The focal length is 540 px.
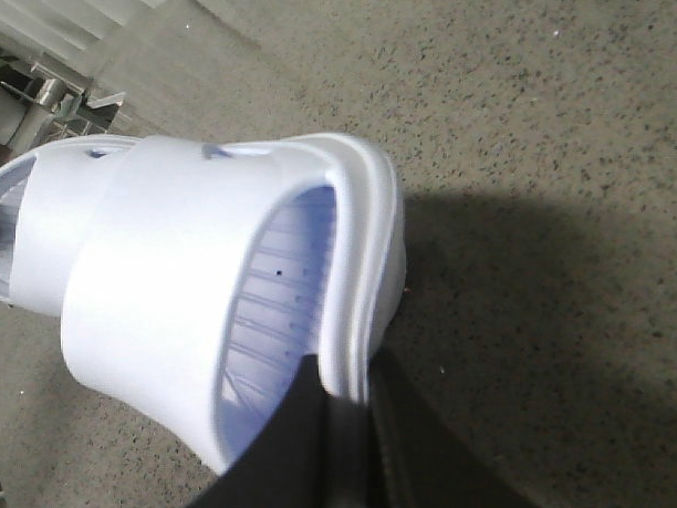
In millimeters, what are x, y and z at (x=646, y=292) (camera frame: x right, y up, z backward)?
(101, -13, -177)

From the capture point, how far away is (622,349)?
0.575 ft

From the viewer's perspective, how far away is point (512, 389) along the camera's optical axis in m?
0.196

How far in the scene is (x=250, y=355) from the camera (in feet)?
0.480

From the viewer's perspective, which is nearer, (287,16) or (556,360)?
(556,360)

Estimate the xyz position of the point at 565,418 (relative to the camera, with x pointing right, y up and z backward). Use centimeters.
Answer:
(7.5, -5.4, -17.9)

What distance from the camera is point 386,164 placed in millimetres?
123

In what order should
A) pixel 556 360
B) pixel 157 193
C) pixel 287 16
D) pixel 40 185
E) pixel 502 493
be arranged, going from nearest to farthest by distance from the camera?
pixel 502 493, pixel 157 193, pixel 556 360, pixel 40 185, pixel 287 16

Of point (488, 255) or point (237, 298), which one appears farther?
point (488, 255)

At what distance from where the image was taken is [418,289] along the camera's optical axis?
0.247m

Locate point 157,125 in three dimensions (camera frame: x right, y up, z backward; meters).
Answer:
(-0.210, 0.149, -0.635)

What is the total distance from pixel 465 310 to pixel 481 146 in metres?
0.083

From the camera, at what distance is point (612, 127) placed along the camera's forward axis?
0.211 meters

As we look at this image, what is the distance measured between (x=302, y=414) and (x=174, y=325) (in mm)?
52

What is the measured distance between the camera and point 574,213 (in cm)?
20.8

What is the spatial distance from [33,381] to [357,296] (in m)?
0.564

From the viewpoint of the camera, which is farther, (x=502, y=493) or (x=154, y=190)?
(x=154, y=190)

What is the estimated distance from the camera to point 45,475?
44.3 cm

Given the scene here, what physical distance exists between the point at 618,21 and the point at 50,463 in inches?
19.43

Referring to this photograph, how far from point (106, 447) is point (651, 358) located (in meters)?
0.360

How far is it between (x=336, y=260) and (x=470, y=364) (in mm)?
125

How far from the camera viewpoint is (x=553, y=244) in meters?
0.208

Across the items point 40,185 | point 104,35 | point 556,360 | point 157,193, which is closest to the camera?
point 157,193
